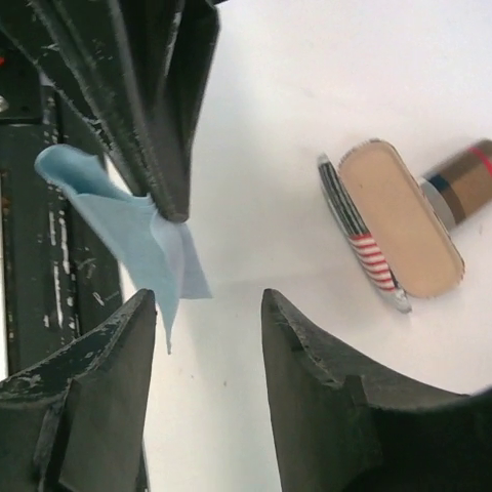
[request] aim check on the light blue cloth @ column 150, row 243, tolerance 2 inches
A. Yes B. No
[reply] A.
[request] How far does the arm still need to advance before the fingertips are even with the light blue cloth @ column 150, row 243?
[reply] 0.7 inches
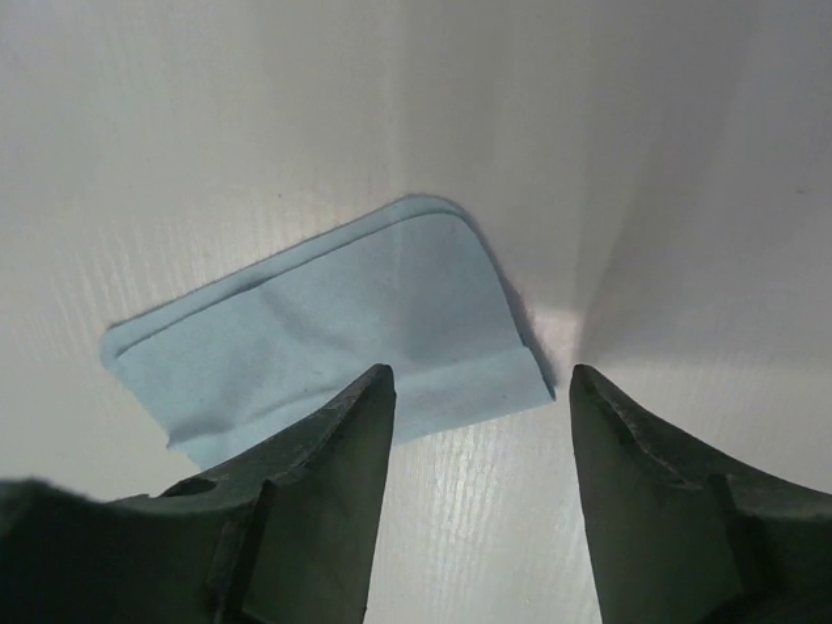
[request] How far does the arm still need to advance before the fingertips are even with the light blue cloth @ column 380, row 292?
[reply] 0.8 inches
